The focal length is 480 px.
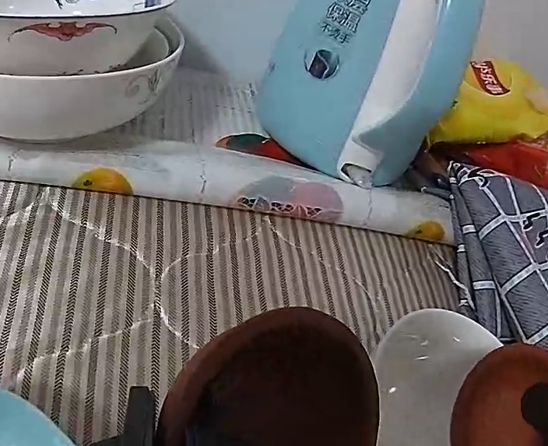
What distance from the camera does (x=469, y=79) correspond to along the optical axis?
0.448m

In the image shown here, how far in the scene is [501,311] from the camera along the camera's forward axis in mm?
333

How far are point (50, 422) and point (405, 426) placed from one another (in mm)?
190

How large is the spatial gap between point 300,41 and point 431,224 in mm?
171

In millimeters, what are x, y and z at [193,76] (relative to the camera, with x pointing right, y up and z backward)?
(-72, 140, -438)

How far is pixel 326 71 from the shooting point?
0.336 metres

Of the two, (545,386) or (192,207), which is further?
(192,207)

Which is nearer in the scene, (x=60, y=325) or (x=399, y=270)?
(x=60, y=325)

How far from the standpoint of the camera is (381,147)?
33.6 cm

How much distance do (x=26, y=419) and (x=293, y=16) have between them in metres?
0.337

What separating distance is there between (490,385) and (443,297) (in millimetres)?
164

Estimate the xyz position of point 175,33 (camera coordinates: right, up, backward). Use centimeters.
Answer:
(-6.7, 14.3, -33.3)

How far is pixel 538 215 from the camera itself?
1.204 feet

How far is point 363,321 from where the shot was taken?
30.4cm

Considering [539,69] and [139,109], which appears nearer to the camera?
[139,109]

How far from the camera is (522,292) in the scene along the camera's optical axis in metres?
0.310

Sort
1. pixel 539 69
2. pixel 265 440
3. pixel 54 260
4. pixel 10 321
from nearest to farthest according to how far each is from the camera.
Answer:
pixel 265 440
pixel 10 321
pixel 54 260
pixel 539 69

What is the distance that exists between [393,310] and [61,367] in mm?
218

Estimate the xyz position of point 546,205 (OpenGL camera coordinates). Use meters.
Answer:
(0.242, 0.022, -0.373)

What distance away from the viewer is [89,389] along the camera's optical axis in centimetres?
20.6

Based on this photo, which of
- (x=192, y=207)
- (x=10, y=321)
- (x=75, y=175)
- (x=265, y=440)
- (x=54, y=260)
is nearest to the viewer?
(x=265, y=440)

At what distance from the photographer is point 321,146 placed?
14.33 inches

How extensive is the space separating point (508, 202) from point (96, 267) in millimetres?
314
